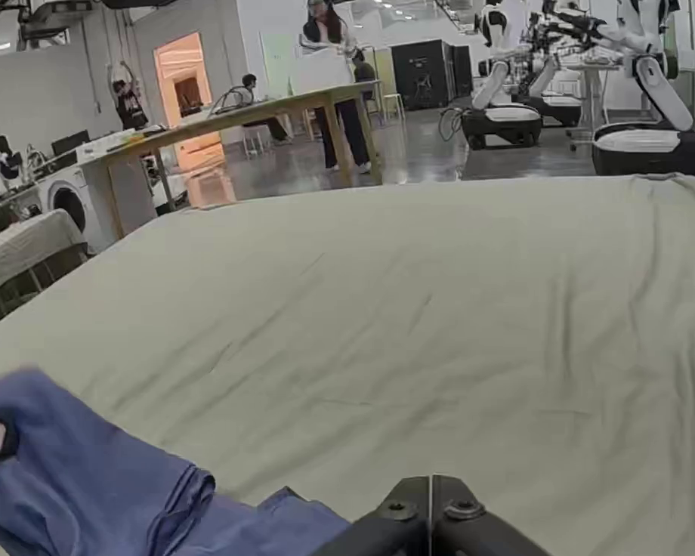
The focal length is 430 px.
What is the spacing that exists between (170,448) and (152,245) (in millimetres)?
866

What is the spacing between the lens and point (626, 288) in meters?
0.447

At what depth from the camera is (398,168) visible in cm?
354.8

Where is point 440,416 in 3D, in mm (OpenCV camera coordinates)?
(77, 118, 344)

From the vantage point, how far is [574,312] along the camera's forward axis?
0.431 m

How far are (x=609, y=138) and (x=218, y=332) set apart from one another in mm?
2321

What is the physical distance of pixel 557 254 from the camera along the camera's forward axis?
0.568 meters

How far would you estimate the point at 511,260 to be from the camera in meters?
0.578

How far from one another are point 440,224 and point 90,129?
821.0cm

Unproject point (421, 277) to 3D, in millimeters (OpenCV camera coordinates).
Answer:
(101, -1, 586)

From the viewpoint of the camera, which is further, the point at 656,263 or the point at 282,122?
the point at 282,122

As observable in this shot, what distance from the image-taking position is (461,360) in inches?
15.98

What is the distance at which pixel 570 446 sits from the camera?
0.277 meters

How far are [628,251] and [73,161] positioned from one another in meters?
2.894

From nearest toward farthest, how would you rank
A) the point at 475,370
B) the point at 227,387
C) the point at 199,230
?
the point at 475,370, the point at 227,387, the point at 199,230

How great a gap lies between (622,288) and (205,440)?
498mm

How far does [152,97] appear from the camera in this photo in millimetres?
7186

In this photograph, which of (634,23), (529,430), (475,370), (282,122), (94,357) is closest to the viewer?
(529,430)

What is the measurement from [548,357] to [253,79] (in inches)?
268.72

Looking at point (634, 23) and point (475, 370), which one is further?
point (634, 23)

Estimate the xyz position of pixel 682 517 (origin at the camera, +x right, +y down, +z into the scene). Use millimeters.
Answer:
(213, 159, 191)

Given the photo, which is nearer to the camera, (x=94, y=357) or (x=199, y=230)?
(x=94, y=357)

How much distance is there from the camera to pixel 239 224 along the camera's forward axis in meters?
1.081
